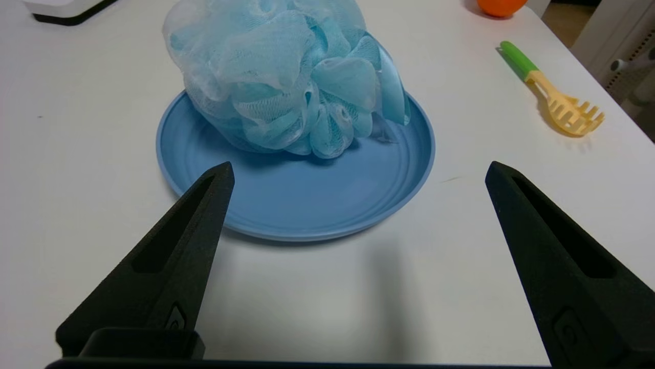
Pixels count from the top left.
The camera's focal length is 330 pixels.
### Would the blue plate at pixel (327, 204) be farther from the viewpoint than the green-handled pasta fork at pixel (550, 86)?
No.

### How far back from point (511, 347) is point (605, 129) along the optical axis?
Point (605, 129) is 14.0 centimeters farther back.

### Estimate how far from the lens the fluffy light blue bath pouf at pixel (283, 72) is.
17.1 centimeters from the camera.

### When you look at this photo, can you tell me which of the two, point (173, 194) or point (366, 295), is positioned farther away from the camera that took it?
Point (173, 194) is further.

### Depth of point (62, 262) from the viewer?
Close to 19.1 centimeters.

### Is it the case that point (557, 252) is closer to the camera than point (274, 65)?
Yes.

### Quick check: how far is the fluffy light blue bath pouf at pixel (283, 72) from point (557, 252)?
Estimated: 14.3 centimeters.

